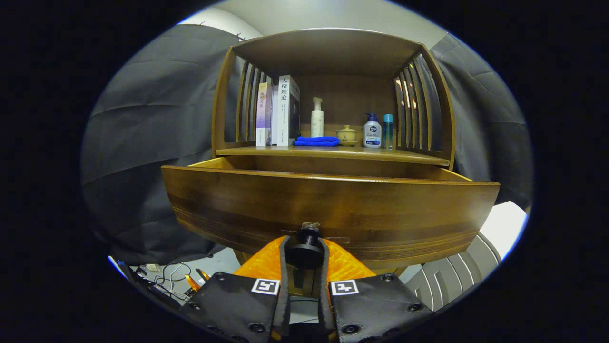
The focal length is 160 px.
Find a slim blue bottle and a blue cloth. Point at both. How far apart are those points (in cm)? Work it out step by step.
Slim blue bottle: pixel (387, 118), depth: about 45.0 cm
Blue cloth: pixel (303, 141), depth: about 46.7 cm
Offset across the image: about 30.7 cm
Depth offset = 46.7 - 45.0 = 1.7 cm
Total distance = sqrt(offset across the image^2 + depth offset^2) = sqrt(30.7^2 + 1.7^2) = 30.7 cm
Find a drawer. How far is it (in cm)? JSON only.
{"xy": [402, 211], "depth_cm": 13.9}
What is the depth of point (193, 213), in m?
0.19
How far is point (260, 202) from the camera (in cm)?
16.0
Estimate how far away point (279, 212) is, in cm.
16.0
